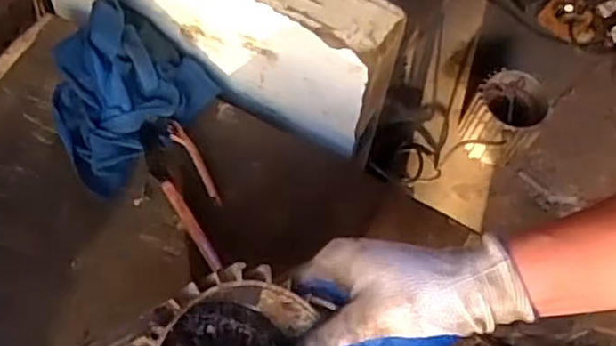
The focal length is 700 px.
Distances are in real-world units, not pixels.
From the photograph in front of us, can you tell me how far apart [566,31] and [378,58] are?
0.975 meters

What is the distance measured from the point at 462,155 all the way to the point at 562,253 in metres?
0.970

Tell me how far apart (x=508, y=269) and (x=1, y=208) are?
402 millimetres

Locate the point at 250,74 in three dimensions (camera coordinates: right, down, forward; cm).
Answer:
(-5.1, -8.8, 61.9)

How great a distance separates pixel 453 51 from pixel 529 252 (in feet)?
3.641

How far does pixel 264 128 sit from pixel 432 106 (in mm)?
811

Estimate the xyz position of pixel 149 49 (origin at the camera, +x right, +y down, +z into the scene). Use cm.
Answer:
(-13.5, -10.6, 59.5)

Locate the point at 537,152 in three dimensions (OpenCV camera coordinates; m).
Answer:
(0.443, -0.040, 1.342)

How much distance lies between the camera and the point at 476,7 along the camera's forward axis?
4.636ft

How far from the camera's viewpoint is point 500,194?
1.321 metres

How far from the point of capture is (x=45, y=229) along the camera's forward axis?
22.27 inches

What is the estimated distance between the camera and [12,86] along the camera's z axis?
602 millimetres

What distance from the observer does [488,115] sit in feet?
4.068

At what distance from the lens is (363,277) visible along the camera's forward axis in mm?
395

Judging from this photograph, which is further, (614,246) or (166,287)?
(166,287)

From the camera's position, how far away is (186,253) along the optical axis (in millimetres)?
565

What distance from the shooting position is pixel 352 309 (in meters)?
0.386

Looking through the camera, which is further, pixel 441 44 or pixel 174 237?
pixel 441 44

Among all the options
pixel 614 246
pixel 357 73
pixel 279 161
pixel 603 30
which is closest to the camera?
pixel 614 246

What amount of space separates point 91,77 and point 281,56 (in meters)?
0.156

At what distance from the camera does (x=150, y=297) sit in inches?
21.67

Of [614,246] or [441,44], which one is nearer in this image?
[614,246]

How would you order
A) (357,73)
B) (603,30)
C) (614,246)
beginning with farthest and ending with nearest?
(603,30), (357,73), (614,246)
